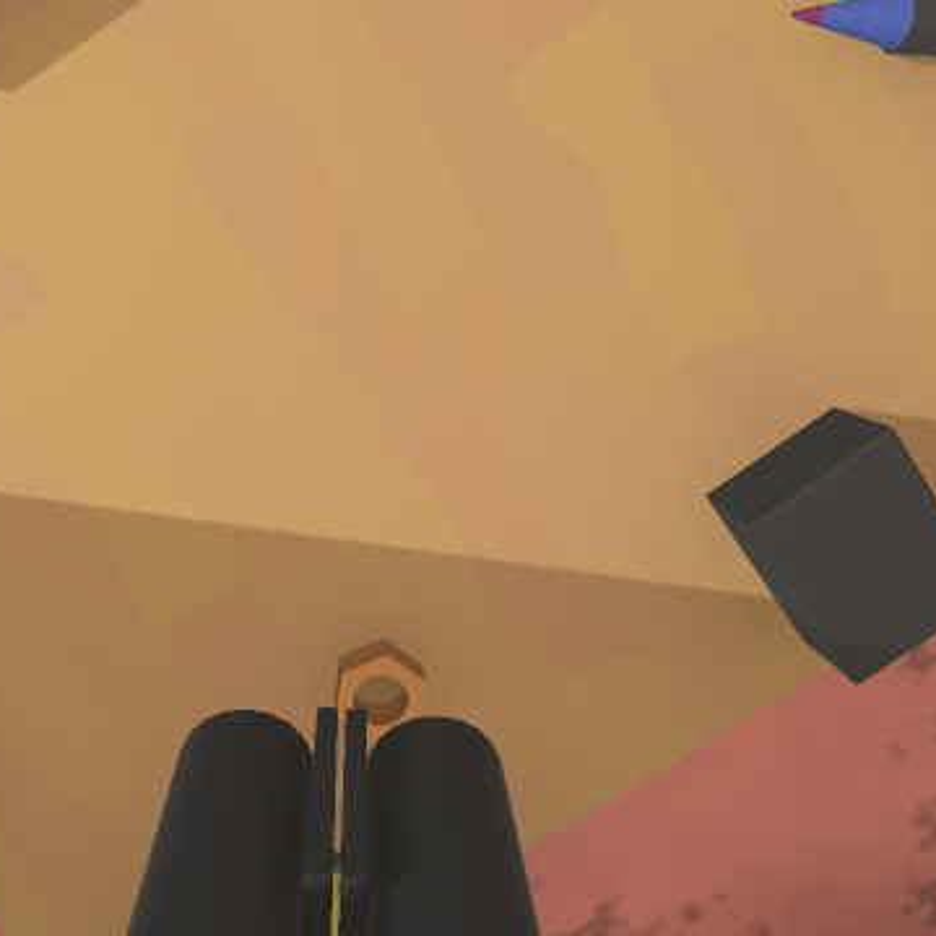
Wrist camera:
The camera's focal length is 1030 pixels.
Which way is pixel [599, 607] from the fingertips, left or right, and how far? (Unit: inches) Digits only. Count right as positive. 1.9
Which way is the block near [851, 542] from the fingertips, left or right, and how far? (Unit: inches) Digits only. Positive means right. 3.4
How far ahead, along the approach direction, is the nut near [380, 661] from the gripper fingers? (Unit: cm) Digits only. 9.1
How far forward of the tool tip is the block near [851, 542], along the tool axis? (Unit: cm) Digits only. 8.5
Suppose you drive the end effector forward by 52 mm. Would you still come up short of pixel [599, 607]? yes
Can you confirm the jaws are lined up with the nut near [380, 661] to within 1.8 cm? no
